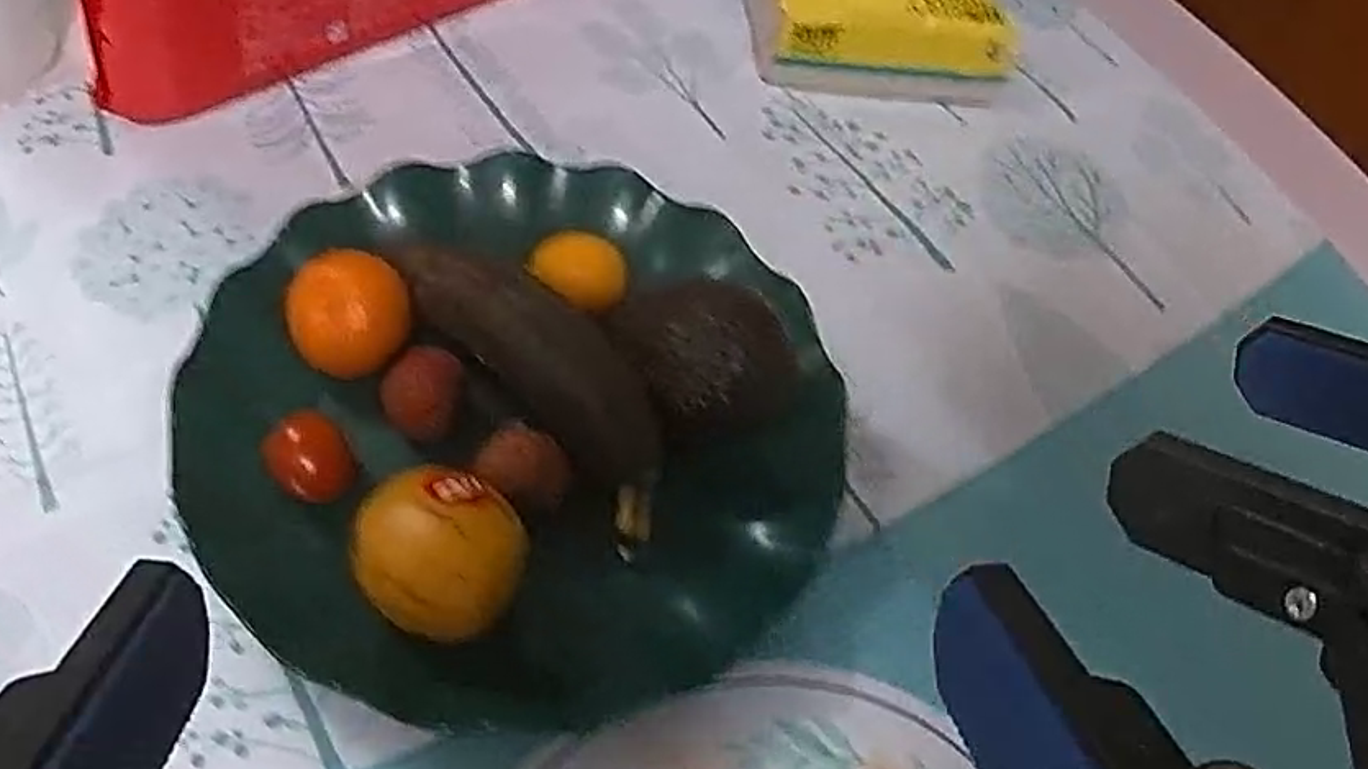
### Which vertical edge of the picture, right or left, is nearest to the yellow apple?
left

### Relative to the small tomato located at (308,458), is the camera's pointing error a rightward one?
yes

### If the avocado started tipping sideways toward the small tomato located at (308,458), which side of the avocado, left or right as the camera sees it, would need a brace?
left

